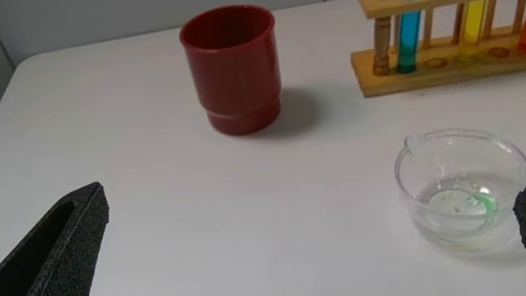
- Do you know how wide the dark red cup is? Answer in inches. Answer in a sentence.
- The real-world width of the dark red cup is close to 2.9in.
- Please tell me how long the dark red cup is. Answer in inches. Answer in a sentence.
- The estimate for the length of the dark red cup is 4.5in.
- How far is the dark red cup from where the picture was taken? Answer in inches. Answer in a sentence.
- From the viewpoint of this photo, the dark red cup is 16.7in away.
